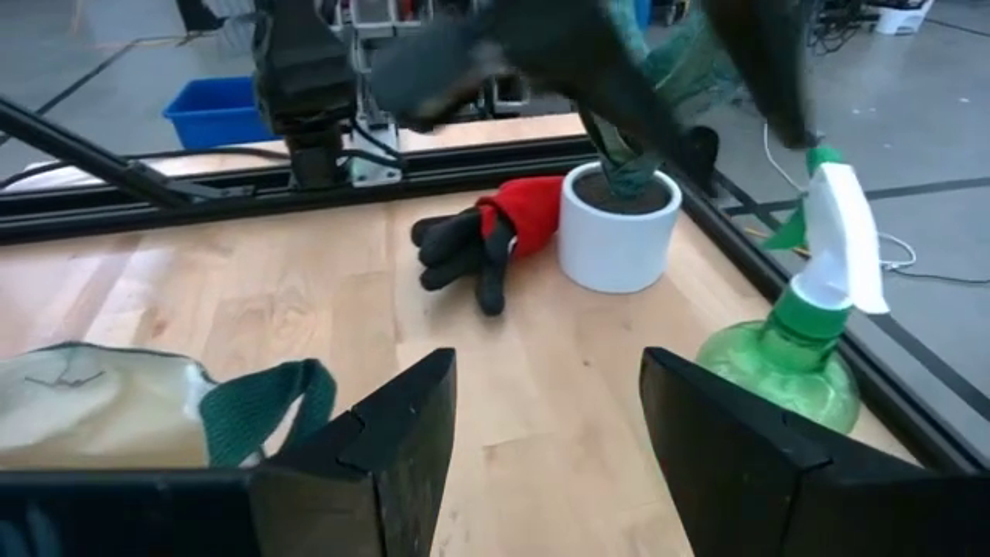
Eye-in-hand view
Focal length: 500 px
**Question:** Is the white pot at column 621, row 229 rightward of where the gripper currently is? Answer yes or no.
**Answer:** Yes

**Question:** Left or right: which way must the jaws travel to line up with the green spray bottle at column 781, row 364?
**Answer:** Right

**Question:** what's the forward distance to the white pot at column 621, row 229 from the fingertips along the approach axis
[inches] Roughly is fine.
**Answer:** 11 in

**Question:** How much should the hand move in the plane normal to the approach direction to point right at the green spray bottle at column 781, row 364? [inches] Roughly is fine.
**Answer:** Right 5 in / down 3 in

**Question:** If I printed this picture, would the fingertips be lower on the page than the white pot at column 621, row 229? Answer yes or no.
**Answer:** Yes

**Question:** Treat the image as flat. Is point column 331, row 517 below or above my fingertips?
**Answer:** Below

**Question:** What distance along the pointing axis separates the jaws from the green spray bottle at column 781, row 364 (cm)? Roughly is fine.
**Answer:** 14 cm

